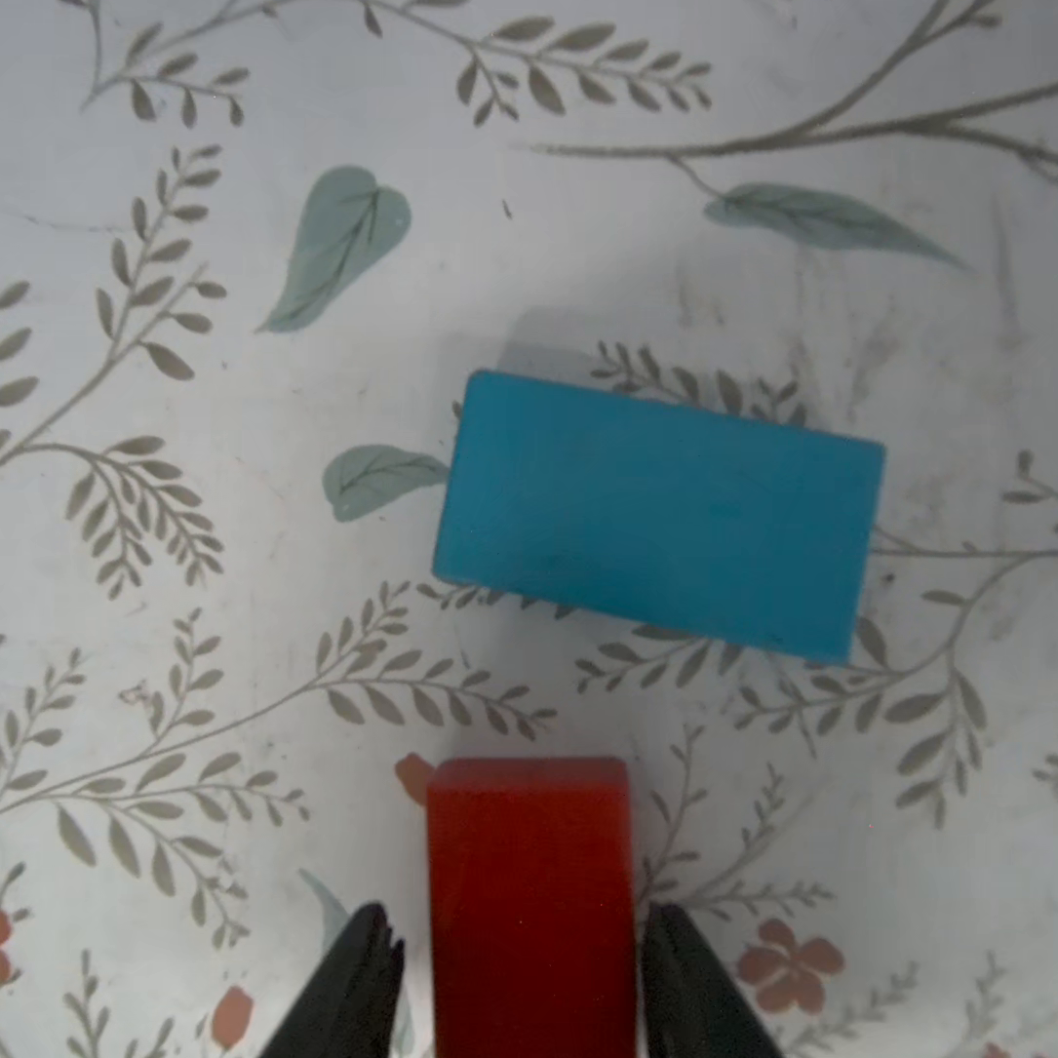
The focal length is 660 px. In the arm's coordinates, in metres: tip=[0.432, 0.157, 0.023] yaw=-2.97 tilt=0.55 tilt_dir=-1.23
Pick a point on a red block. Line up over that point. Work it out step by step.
Red block: at (530, 824)
Spot straight below the gripper: (529, 941)
Gap right in the image ≈ 0.001 m
Gap up in the image ≈ 0.017 m
Image right, in the arm's axes = (cos(yaw), sin(yaw)) = (cos(-2.97), sin(-2.97)) = (-0.985, -0.171)
Image up, in the arm's axes = (-sin(yaw), cos(yaw)) = (0.171, -0.985)
Move = gap right · image right + gap up · image up = 0.001 · (-0.985, -0.171) + 0.017 · (0.171, -0.985) = (0.002, -0.017) m
Goal = tip + move = (0.432, 0.157) + (0.002, -0.017) = (0.434, 0.140) m
Distance to move = √(0.002² + (-0.017)²) = 0.017 m
Lined up before moving (within 0.02 m)? 0.017 < 0.02, so yes
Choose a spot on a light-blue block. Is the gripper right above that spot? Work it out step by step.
Light-blue block: at (686, 519)
Spot straight below the gripper: (529, 941)
Gap right in the image ≈ 0.023 m
Gap up in the image ≈ 0.057 m
Image right, in the arm's axes = (cos(yaw), sin(yaw)) = (cos(-2.97), sin(-2.97)) = (-0.985, -0.171)
Image up, in the arm's axes = (-sin(yaw), cos(yaw)) = (0.171, -0.985)
Move = gap right · image right + gap up · image up = 0.023 · (-0.985, -0.171) + 0.057 · (0.171, -0.985) = (-0.013, -0.060) m
Goal = tip + move = (0.432, 0.157) + (-0.013, -0.060) = (0.419, 0.097) m
Distance to move = √((-0.013)² + (-0.060)²) = 0.061 m
Lined up (within 0.02 m)? 0.061 ≥ 0.02, so no
